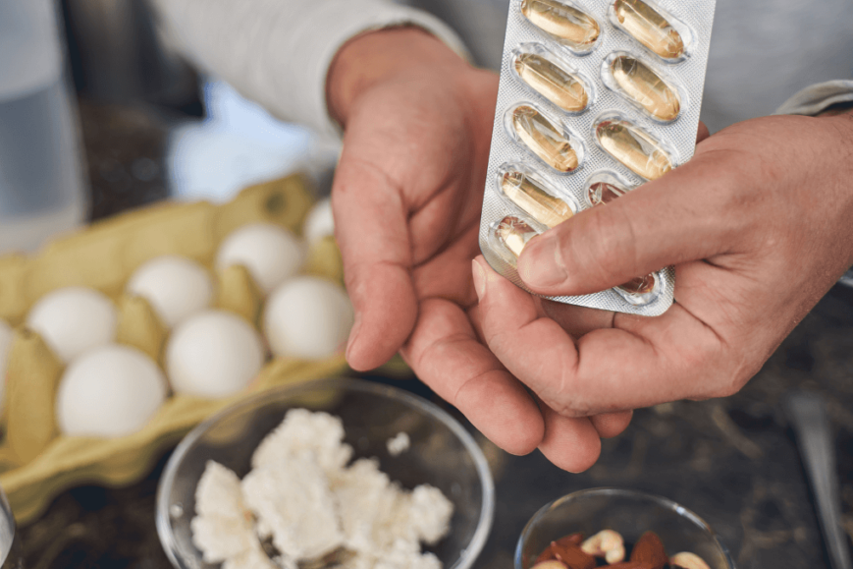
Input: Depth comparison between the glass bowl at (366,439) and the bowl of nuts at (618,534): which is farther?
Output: the glass bowl
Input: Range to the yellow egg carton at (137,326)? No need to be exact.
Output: 0.46 m
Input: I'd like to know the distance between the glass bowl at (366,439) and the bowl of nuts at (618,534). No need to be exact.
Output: 0.12 m
